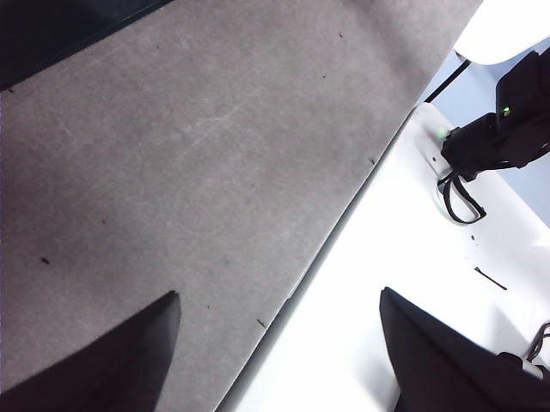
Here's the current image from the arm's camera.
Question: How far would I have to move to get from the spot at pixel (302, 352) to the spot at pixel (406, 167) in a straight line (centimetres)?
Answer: 25.0 cm

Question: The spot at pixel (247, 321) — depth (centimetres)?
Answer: 30.7 cm

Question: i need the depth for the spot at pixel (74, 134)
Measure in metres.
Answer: 0.284 m

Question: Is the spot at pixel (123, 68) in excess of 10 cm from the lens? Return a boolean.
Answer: true

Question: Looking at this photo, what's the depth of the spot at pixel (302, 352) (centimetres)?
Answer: 32.2 cm

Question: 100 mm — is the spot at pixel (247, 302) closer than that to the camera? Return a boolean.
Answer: false

